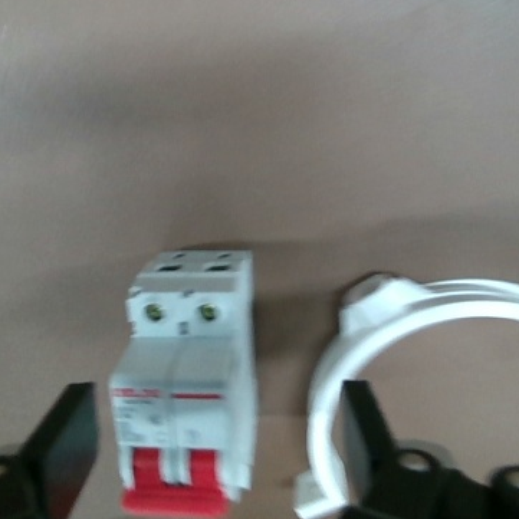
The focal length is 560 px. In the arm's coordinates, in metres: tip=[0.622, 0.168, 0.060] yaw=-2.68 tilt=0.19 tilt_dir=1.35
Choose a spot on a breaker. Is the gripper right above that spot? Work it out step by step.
Breaker: at (183, 404)
Spot straight below the gripper: (218, 401)
Offset right in the picture ≈ -0.010 m
Offset up in the picture ≈ 0.000 m
Picture right, in the arm's axes = (cos(yaw), sin(yaw)) = (cos(-2.68), sin(-2.68)) = (-0.895, -0.445)
Picture up, in the arm's axes = (-sin(yaw), cos(yaw)) = (0.445, -0.895)
Move = offset right × picture right + offset up × picture up = -0.010 × (-0.895, -0.445) + 0.000 × (0.445, -0.895) = (0.009, 0.004) m
Goal = tip + move = (0.622, 0.168) + (0.009, 0.004) = (0.631, 0.172) m
Length of the move = √(0.009² + 0.004²) = 0.010 m
Lined up (within 0.02 m)? 0.010 < 0.02, so yes
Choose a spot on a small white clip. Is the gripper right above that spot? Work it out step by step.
Small white clip: at (378, 311)
Spot straight below the gripper: (218, 401)
Offset right in the picture ≈ 0.051 m
Offset up in the picture ≈ 0.008 m
Picture right, in the arm's axes = (cos(yaw), sin(yaw)) = (cos(-2.68), sin(-2.68)) = (-0.895, -0.445)
Picture up, in the arm's axes = (-sin(yaw), cos(yaw)) = (0.445, -0.895)
Move = offset right × picture right + offset up × picture up = 0.051 × (-0.895, -0.445) + 0.008 × (0.445, -0.895) = (-0.042, -0.030) m
Goal = tip + move = (0.622, 0.168) + (-0.042, -0.030) = (0.580, 0.138) m
Length of the move = √((-0.042)² + (-0.030)²) = 0.052 m
Lined up (within 0.02 m)? 0.052 ≥ 0.02, so no
